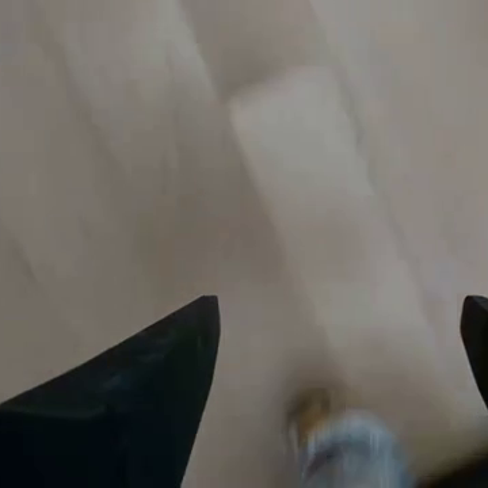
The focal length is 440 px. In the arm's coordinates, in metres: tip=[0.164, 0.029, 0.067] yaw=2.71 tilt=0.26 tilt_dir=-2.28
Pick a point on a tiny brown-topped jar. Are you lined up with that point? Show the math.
Tiny brown-topped jar: at (338, 448)
Spot straight below the gripper: (316, 267)
Error right in the image ~ 0.008 m
Error up in the image ~ -0.075 m
Image right, in the arm's axes = (cos(yaw), sin(yaw)) = (cos(2.71), sin(2.71)) = (-0.908, 0.418)
Image up, in the arm's axes = (-sin(yaw), cos(yaw)) = (-0.418, -0.908)
Move = error right * image right + error up * image up = 0.008 * (-0.908, 0.418) + (-0.075) * (-0.418, -0.908) = (0.024, 0.071) m
Goal = tip + move = (0.164, 0.029) + (0.024, 0.071) = (0.188, 0.100) m
Length of the move = sqrt(0.024**2 + 0.071**2) = 0.075 m
Lined up (within 0.02 m)? 0.075 >= 0.02, so no
